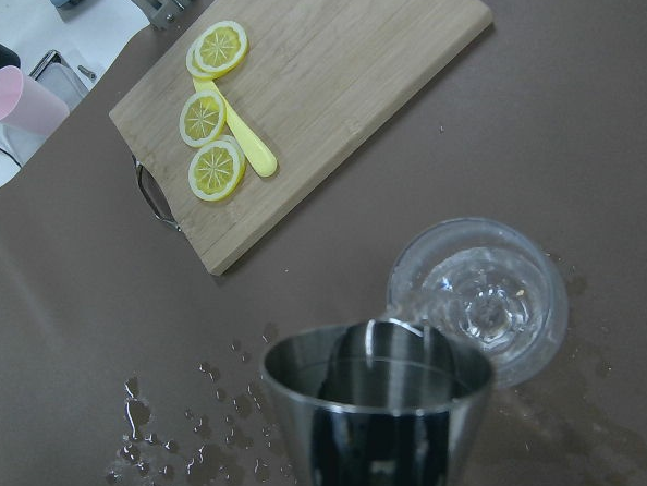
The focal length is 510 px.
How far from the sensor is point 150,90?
54.2 cm

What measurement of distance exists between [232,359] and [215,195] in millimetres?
150

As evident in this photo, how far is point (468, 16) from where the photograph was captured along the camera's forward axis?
416 millimetres

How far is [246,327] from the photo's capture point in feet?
1.499

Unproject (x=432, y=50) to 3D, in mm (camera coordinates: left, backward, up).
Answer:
(-91, -423, 159)

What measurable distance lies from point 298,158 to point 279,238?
0.074 m

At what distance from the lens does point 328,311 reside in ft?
1.406

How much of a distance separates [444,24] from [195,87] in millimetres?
246

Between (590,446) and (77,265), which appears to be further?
(77,265)

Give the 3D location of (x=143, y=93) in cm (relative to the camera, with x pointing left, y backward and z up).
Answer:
(19.3, -54.6, 16.1)

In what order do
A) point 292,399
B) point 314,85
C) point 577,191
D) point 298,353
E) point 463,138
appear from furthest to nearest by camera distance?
point 314,85, point 463,138, point 577,191, point 298,353, point 292,399

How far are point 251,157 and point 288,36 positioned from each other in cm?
12.5

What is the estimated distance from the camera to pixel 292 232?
458mm

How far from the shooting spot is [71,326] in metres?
0.543

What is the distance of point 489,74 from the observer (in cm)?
41.5

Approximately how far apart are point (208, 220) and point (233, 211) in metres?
0.028

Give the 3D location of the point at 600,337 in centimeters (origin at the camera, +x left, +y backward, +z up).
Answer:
(-19.0, -34.5, -6.5)

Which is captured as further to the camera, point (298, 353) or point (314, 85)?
point (314, 85)

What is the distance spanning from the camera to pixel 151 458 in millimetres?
469

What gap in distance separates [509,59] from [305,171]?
190 mm

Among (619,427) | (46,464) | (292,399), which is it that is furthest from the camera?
(46,464)

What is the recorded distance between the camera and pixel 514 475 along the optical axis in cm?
34.8

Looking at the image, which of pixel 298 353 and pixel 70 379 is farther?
pixel 70 379
